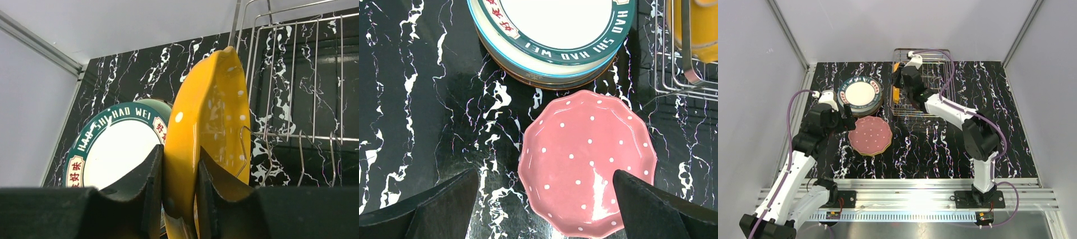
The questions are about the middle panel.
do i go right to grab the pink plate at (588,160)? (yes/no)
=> Yes.
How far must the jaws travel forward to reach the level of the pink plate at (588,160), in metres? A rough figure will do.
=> ~0.11 m.
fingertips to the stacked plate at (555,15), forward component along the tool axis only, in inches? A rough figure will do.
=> ~9 in.
